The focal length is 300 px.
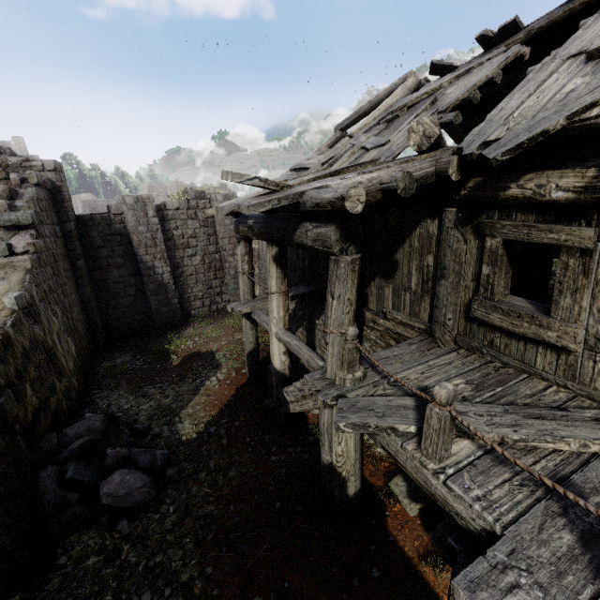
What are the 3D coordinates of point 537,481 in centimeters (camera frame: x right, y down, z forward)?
(212, 161, 267)

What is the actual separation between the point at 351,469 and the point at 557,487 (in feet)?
9.94

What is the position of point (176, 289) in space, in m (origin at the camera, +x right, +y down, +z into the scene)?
(-6.41, -0.56, 15.61)

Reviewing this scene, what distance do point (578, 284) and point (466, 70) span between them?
600 cm

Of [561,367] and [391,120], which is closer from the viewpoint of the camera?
[561,367]

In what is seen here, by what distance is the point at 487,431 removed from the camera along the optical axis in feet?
10.3

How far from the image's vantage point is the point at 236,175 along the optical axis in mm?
4105

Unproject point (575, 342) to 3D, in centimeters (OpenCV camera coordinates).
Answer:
(328, 51, 358)

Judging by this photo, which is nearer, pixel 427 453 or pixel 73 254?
pixel 427 453

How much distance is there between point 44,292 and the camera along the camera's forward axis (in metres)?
8.62

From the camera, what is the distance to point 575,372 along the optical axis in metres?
3.68

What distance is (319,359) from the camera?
5.02m

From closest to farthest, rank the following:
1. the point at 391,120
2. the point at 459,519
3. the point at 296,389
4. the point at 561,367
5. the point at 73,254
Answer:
the point at 459,519
the point at 561,367
the point at 296,389
the point at 391,120
the point at 73,254

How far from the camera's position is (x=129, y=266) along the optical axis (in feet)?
46.0

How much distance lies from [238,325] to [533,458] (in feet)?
41.1

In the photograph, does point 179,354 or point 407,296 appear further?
point 179,354

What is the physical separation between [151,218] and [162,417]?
9560mm

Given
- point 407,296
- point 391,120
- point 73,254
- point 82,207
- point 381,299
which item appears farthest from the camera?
point 82,207

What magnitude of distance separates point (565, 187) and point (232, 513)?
22.3 feet

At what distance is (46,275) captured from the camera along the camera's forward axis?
909 centimetres

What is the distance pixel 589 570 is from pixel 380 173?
13.6ft

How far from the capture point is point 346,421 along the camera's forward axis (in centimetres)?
353

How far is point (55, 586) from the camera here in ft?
14.5
